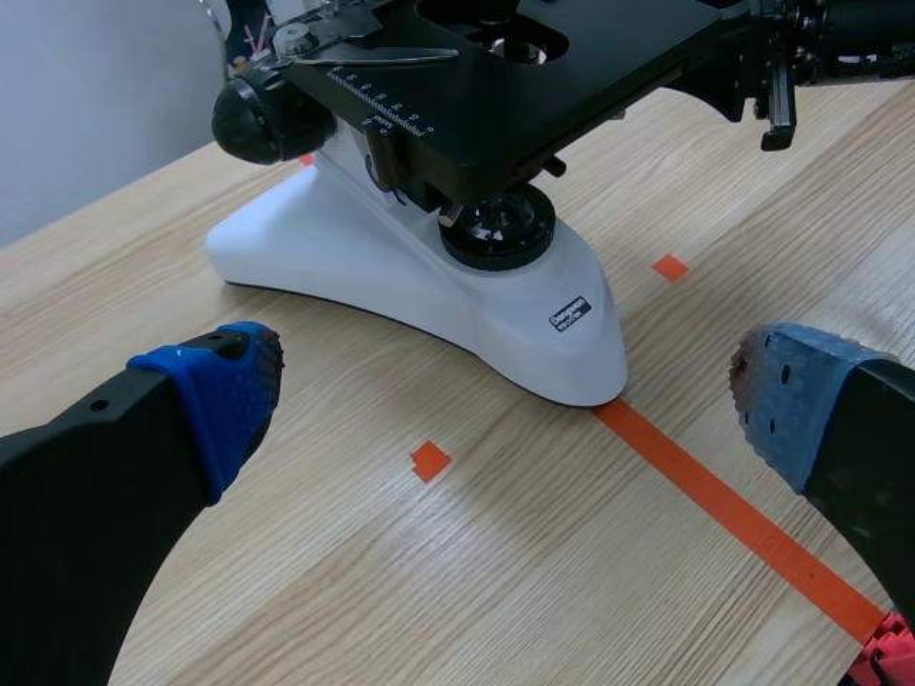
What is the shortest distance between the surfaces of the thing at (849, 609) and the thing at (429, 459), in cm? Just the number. 9
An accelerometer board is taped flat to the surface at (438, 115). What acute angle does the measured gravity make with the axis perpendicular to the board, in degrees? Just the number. 3
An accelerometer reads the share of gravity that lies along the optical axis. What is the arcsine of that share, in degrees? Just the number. 54
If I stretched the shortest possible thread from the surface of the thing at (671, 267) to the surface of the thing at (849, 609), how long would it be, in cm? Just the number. 11
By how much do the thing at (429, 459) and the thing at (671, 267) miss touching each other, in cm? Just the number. 20
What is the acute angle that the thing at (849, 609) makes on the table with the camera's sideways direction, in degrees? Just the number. 49
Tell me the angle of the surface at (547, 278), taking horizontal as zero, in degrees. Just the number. 30
